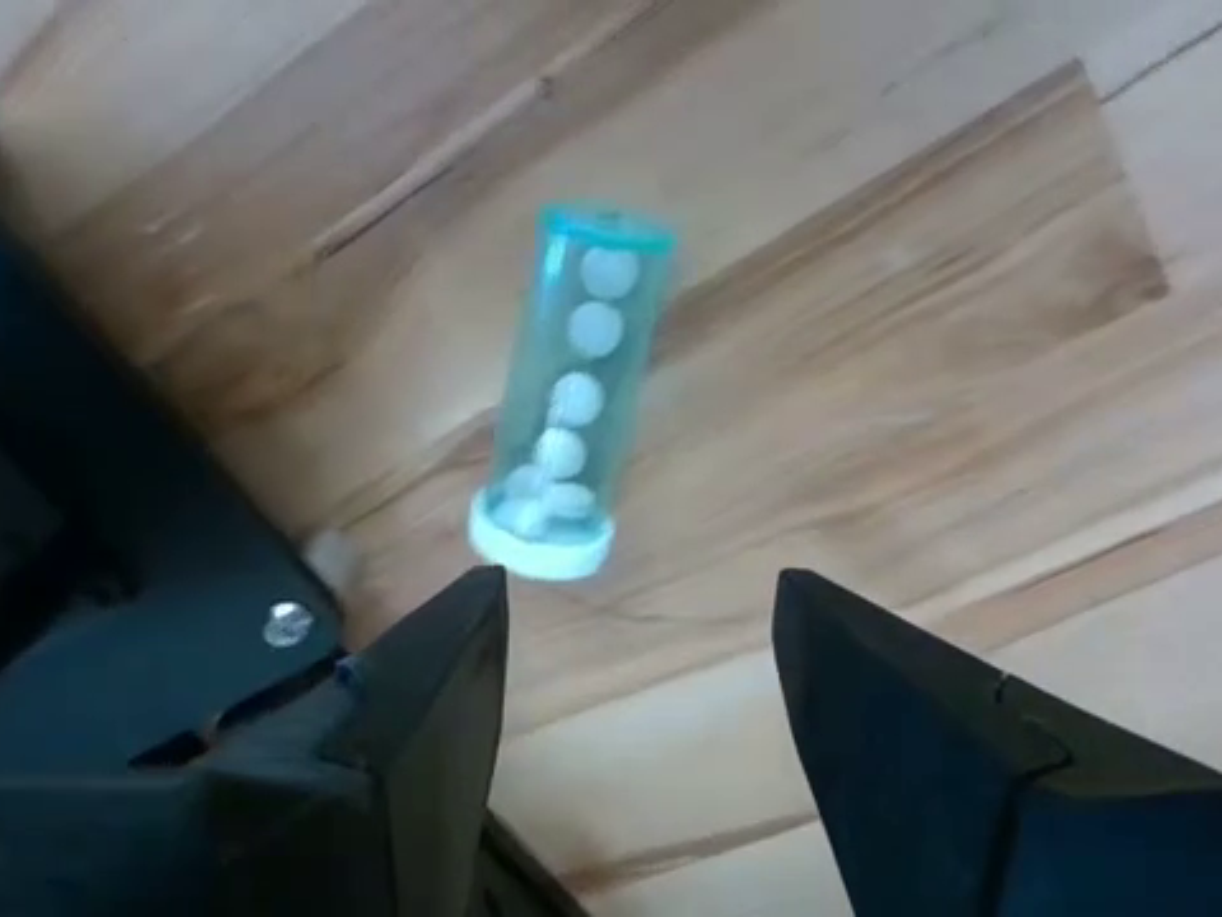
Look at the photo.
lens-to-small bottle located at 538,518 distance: 15.5 centimetres
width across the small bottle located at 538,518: 2.4 centimetres
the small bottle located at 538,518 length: 6.8 centimetres
